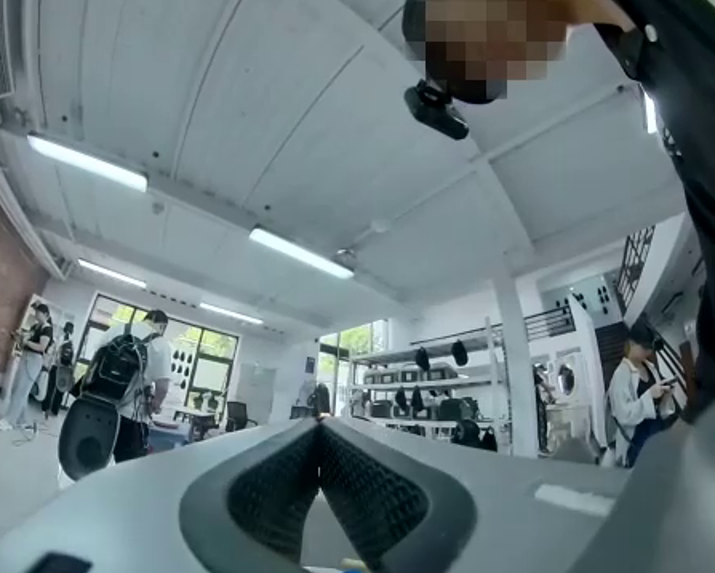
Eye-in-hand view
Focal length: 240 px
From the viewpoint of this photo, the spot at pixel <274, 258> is 3.10 m away.
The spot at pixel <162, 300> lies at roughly 4.36 m from the camera.
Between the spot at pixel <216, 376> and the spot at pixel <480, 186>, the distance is 5.99 m.
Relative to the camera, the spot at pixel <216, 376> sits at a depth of 4.83 m.
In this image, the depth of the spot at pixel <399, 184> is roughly 2.06 m.
